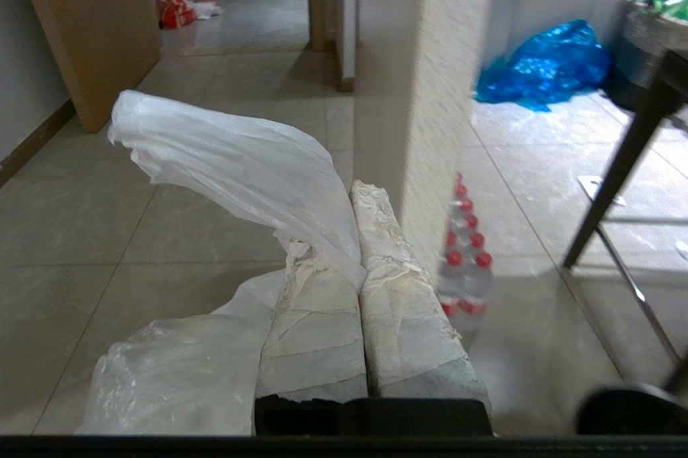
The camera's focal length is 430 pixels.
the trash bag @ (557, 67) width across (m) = 0.31
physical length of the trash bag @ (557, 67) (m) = 0.57
